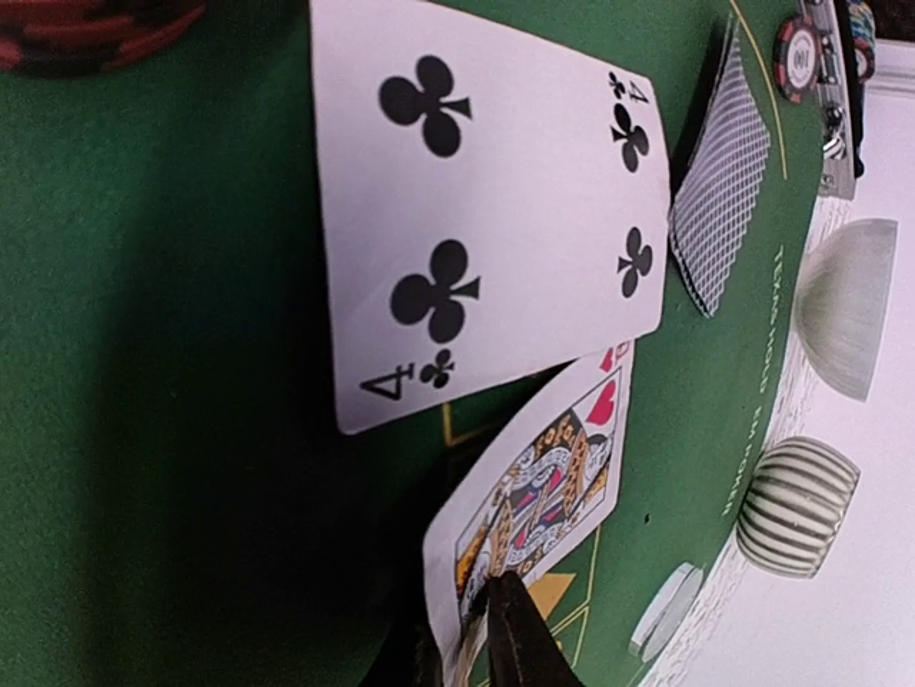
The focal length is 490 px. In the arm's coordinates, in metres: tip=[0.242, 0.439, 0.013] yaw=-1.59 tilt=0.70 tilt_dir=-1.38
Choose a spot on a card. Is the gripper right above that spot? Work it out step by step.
Card: pixel (493, 158)
Spot straight below the gripper: (466, 590)
Error right in the picture ~ 0.009 m
Error up in the picture ~ 0.084 m
Picture right, in the arm's axes = (cos(yaw), sin(yaw)) = (cos(-1.59), sin(-1.59)) = (-0.019, -1.000)
Picture up, in the arm's axes = (-sin(yaw), cos(yaw)) = (1.000, -0.019)
Move = error right * picture right + error up * picture up = 0.009 * (-0.019, -1.000) + 0.084 * (1.000, -0.019) = (0.084, -0.011) m
Target = tip + move = (0.242, 0.439) + (0.084, -0.011) = (0.326, 0.428) m
Length of the move = sqrt(0.084**2 + (-0.011)**2) = 0.085 m
Lined up (within 0.02 m)? 0.085 >= 0.02, so no
